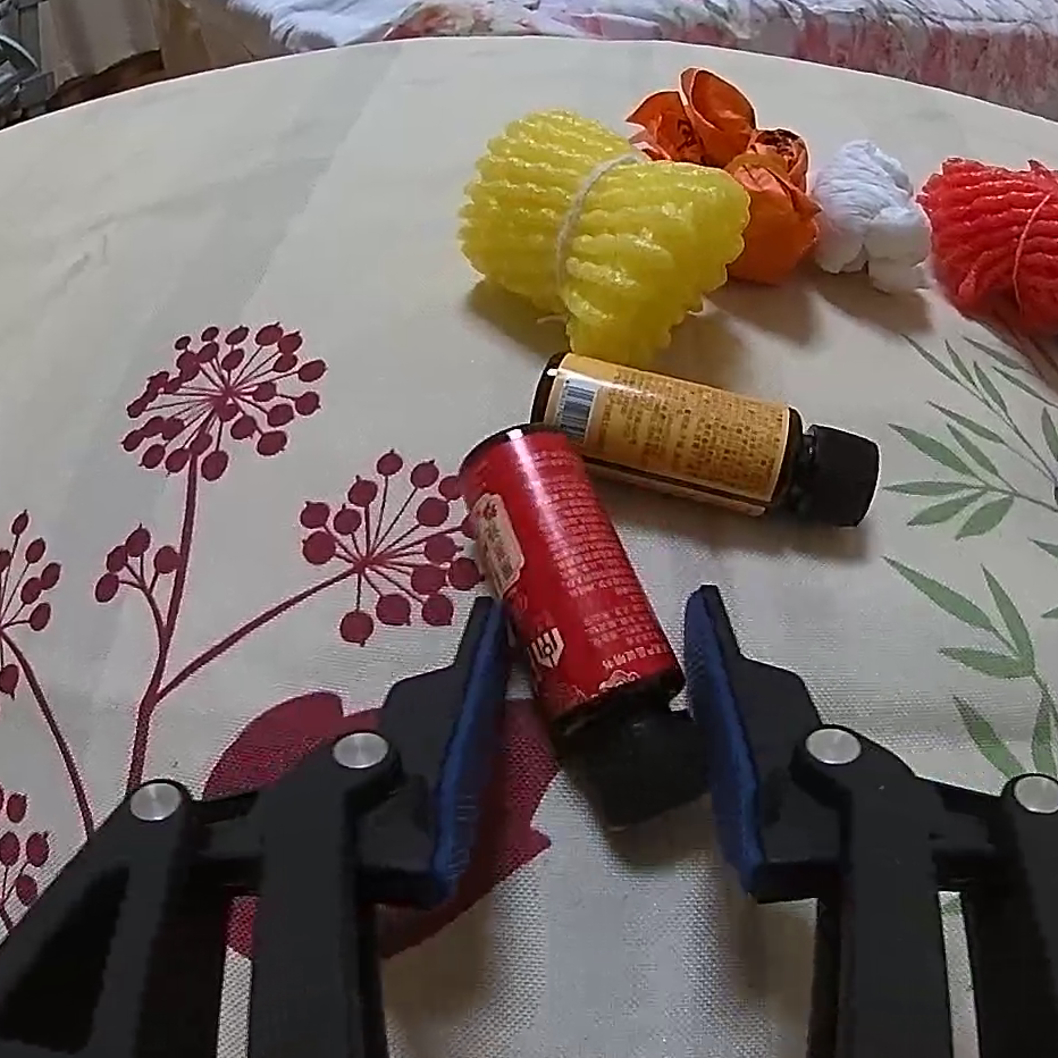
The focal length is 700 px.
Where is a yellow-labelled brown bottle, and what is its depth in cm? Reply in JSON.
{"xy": [698, 437], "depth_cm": 13.4}
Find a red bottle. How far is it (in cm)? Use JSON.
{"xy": [573, 579], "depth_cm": 11.2}
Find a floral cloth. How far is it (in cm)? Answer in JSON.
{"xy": [244, 227], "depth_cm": 20.5}
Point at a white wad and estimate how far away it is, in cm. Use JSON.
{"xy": [868, 210], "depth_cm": 17.8}
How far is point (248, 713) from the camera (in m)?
0.112
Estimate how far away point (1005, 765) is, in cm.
11.1
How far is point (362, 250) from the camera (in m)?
0.198
